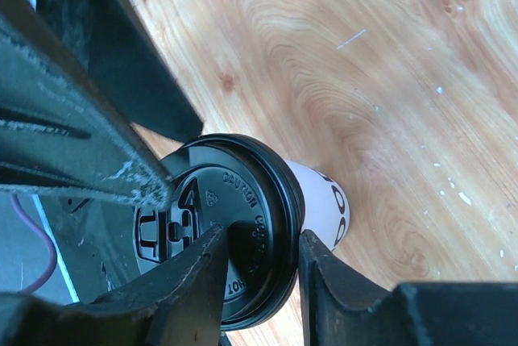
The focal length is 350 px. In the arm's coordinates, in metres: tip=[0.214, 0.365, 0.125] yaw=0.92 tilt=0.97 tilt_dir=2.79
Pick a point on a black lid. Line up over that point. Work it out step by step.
Black lid: at (238, 193)
Going straight down, the gripper lands at: (263, 233)
Error right in the picture ≈ -0.006 m
Error up in the picture ≈ 0.017 m
Picture right, in the arm's axes = (cos(yaw), sin(yaw)) = (cos(0.92), sin(0.92)) = (0.606, 0.796)
Picture up, in the arm's axes = (-sin(yaw), cos(yaw)) = (-0.796, 0.606)
Move = error right · picture right + error up · picture up = -0.006 · (0.606, 0.796) + 0.017 · (-0.796, 0.606) = (-0.017, 0.006) m
New position = tip + move = (0.214, 0.365) + (-0.017, 0.006) = (0.197, 0.371) m
Distance to move = √((-0.017)² + 0.006²) = 0.018 m
Lined up before the move (within 0.02 m)? 0.018 < 0.02, so yes
